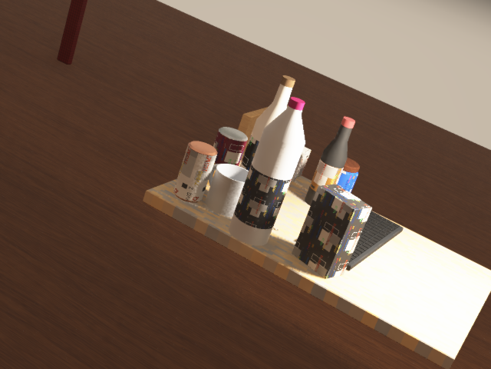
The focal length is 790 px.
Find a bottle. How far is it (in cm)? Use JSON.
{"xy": [331, 160], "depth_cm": 189.5}
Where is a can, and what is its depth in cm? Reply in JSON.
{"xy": [195, 171], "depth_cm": 170.0}
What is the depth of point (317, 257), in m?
1.62
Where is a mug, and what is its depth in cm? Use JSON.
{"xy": [225, 188], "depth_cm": 170.6}
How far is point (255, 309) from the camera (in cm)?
276.7
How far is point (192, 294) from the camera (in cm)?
272.3
